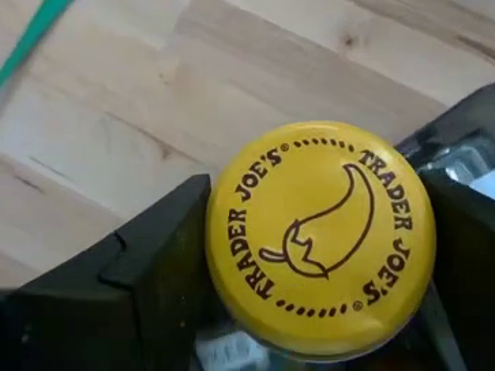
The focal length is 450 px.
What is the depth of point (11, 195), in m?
0.238
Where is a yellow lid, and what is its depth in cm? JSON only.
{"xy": [321, 250], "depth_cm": 8.9}
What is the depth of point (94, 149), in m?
0.242
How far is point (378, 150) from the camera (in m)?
0.095
